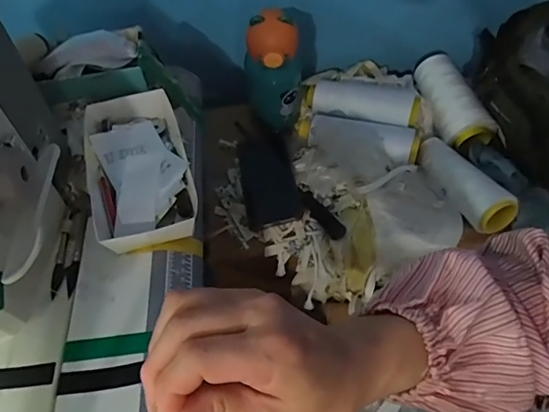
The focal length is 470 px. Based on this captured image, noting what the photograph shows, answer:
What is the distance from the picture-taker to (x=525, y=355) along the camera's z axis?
29.4cm

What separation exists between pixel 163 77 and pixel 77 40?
0.11 meters

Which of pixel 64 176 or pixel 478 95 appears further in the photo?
pixel 478 95

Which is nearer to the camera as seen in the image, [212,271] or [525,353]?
[525,353]

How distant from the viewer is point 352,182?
0.69m

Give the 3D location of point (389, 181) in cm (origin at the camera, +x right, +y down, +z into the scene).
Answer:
(16.8, -3.6, 69.1)

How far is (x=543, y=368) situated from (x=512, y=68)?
48.7 cm

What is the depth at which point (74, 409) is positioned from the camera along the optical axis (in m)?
0.36

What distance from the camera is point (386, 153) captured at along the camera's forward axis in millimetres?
695

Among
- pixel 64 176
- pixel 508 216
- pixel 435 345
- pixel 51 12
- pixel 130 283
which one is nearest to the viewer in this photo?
pixel 435 345

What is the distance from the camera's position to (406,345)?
279 millimetres

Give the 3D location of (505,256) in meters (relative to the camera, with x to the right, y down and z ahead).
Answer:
(0.174, 0.038, 0.357)

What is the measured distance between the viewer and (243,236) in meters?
0.67

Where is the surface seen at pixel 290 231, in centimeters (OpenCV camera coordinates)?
(2.2, 3.6, 66.4)

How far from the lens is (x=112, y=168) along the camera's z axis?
49.7 cm

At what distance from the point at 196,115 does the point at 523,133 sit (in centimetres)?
45.7

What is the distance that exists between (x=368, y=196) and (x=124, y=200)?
346 millimetres

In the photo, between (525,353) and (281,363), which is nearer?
(281,363)

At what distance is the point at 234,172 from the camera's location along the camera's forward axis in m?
0.73

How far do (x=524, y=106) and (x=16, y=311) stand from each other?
2.099ft

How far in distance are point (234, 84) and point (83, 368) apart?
0.54 metres

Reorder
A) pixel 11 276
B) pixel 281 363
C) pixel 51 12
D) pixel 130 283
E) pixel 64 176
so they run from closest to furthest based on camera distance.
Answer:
1. pixel 281 363
2. pixel 11 276
3. pixel 130 283
4. pixel 64 176
5. pixel 51 12

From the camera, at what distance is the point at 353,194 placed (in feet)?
2.21
